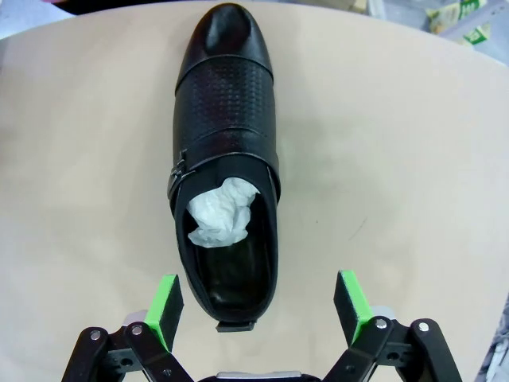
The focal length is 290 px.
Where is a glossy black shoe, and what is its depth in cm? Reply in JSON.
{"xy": [226, 159], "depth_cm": 17.7}
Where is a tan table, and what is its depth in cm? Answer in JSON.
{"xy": [398, 159], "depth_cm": 27.1}
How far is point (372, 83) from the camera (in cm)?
26.3
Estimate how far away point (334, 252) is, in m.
0.279
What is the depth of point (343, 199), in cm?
27.4
